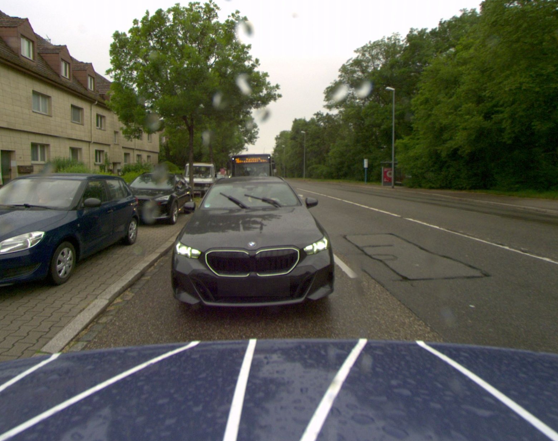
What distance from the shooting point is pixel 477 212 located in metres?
13.8

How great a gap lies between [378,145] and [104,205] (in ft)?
176

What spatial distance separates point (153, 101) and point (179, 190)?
213 inches

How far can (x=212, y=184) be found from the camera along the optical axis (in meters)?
18.9

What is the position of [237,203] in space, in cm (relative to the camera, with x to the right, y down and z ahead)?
(-91, -38, 681)

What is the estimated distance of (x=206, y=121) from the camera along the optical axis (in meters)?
17.2

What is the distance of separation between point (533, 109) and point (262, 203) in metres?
16.0

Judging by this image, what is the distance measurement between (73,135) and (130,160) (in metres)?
11.1

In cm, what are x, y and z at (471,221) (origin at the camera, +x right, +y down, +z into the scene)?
(607, -4, 1104)

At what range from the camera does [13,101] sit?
526 inches

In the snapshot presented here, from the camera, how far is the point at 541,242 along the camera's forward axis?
7.87 meters

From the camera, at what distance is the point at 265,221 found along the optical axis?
15.1ft

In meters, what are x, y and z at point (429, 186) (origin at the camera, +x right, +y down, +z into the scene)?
(13.74, -3.32, 31.33)

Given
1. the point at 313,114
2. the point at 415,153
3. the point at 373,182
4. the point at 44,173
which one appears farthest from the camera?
the point at 313,114

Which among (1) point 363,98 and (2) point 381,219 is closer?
(2) point 381,219

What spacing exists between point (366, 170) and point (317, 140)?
22.6 metres

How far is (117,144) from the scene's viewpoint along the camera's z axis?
26.1 m

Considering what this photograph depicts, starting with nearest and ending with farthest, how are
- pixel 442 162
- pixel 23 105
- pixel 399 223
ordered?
pixel 399 223
pixel 23 105
pixel 442 162

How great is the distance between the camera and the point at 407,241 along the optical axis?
7950 mm

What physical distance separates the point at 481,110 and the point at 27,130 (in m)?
26.7

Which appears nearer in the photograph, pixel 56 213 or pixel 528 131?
pixel 56 213

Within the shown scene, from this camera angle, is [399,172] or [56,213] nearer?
[56,213]

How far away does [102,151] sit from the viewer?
23667 millimetres
